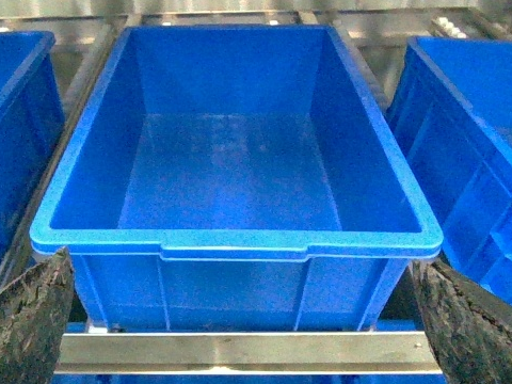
Operator: How far forward of the tool tip is the empty crate located at (230,242), along the tool axis?
Robot: Still 7.7in.
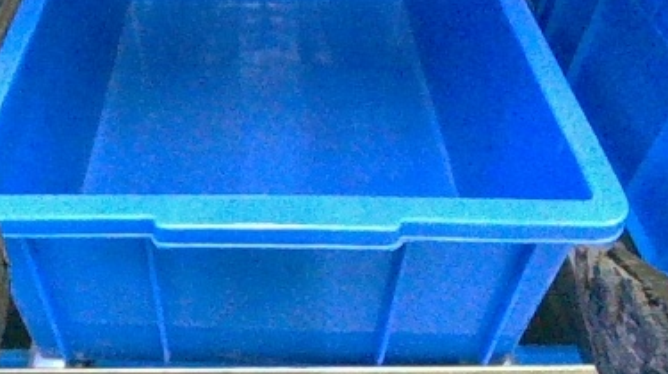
Operator: How far forward of the tool tip is the box located at (280,209), along the tool axis?
Robot: Still 7.9in.
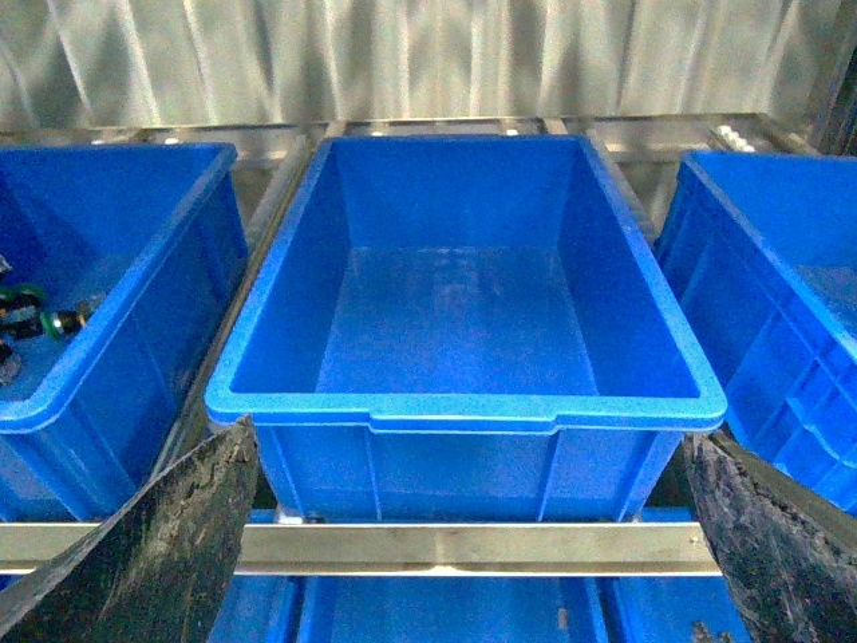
Operator: How far forward of the tool tip is the empty box located at (468,403), along the tool axis?
Robot: Still 7.9in.
